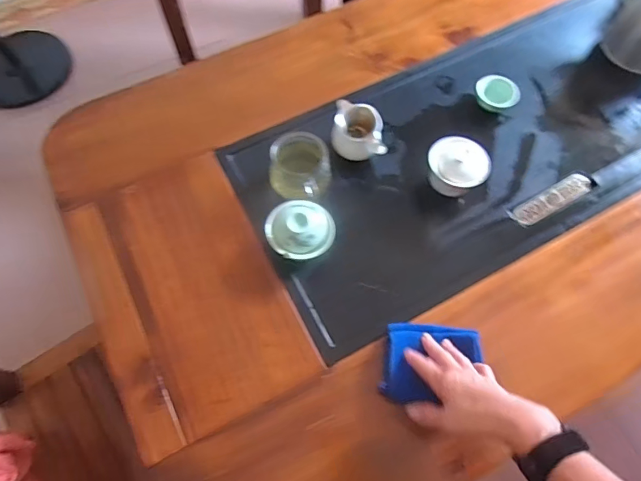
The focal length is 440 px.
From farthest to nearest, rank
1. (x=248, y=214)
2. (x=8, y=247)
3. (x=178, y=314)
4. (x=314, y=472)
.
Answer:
(x=8, y=247) → (x=248, y=214) → (x=178, y=314) → (x=314, y=472)

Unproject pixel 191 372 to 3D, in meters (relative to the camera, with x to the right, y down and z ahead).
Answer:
(-0.170, 0.174, 0.578)

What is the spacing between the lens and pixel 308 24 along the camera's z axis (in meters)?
0.824

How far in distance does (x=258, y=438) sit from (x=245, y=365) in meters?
0.091

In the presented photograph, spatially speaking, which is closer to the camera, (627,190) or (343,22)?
(627,190)

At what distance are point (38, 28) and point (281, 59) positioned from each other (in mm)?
1208

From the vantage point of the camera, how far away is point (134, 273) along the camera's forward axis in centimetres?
62.7

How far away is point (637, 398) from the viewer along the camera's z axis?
1.154 metres

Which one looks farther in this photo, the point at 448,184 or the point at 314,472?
the point at 448,184

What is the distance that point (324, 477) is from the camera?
54.7 centimetres

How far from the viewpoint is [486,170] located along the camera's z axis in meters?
0.642

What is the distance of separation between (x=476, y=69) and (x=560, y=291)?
42.0 centimetres

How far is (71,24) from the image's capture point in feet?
5.117

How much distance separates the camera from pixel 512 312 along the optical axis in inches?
24.40

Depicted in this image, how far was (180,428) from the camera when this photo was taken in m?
0.551

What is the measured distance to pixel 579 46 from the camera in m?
0.800

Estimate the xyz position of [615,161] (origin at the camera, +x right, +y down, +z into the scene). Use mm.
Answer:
(481, -129, 715)

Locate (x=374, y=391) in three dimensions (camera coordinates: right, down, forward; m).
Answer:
(0.070, 0.197, 0.569)

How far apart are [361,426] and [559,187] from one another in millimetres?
486

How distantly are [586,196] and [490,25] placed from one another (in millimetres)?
384

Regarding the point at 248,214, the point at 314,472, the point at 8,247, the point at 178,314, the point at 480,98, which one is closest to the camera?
the point at 314,472

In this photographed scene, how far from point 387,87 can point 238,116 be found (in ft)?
0.889

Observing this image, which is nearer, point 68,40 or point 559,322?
point 559,322
